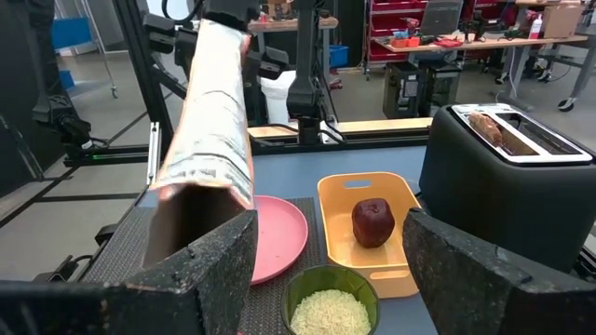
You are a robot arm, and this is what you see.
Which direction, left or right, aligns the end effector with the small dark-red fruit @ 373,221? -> Right
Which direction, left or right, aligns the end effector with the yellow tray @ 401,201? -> Right
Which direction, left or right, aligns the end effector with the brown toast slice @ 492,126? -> Right
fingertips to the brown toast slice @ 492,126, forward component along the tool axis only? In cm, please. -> 29.2 cm
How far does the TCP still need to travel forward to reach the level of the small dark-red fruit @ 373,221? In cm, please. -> 27.5 cm
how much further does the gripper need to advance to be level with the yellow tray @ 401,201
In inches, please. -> 13.6 in
